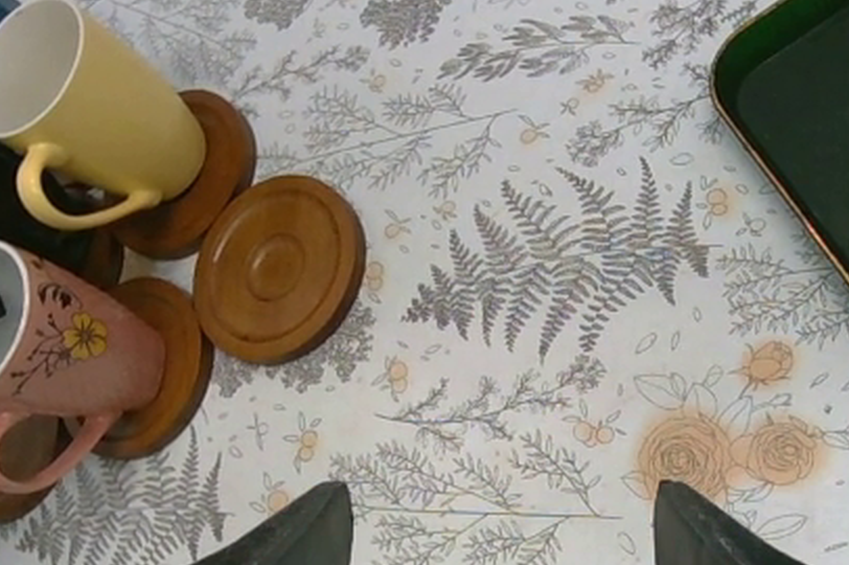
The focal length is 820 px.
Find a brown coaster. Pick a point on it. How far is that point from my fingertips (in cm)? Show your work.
Where the fingertips would meet: at (501, 500), depth: about 14.9 cm
Brown coaster: at (283, 254), depth: about 46.1 cm
Ahead = object depth - fingertip depth = 46.1 - 14.9 = 31.2 cm
Right of the fingertips: about -12.5 cm
Down from the fingertips: about -9.8 cm
Total distance = sqrt(ahead^2 + right^2 + down^2) = sqrt(31.2^2 + (-12.5)^2 + (-9.8)^2) = 35.0 cm
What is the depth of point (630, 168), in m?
0.400
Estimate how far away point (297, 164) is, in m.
0.480
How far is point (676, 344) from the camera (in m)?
0.371
